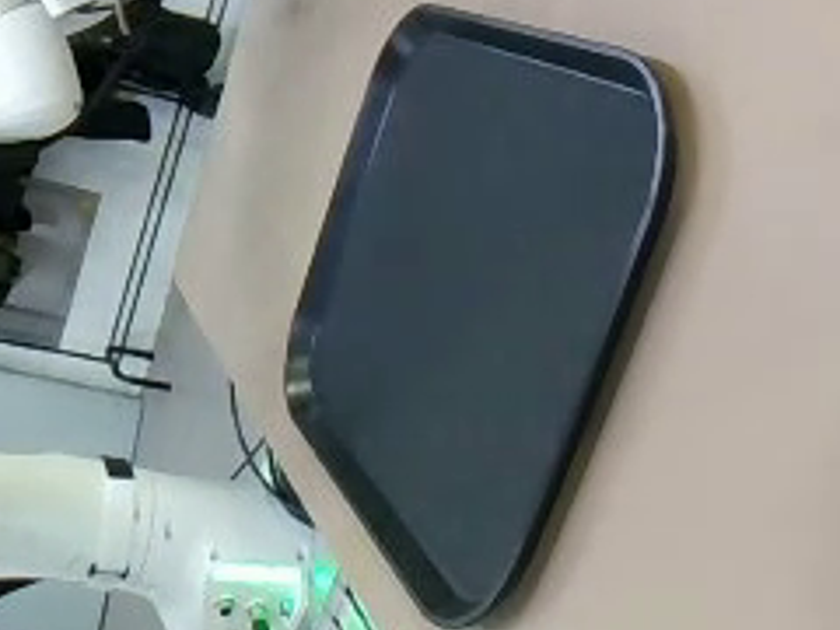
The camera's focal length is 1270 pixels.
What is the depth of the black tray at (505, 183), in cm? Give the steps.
Real span ≈ 26.5 cm
Edge pixels: (385, 550), (557, 35)
Span in the image = sqrt((557 - 385)^2 + (550 - 35)^2) = 543 px
Distance = focal length * real span / span in the image = 1270 * 26.5 / 543 = 62.0 cm
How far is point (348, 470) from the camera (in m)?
0.700
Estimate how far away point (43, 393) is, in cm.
457.5
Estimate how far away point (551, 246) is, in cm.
54.9
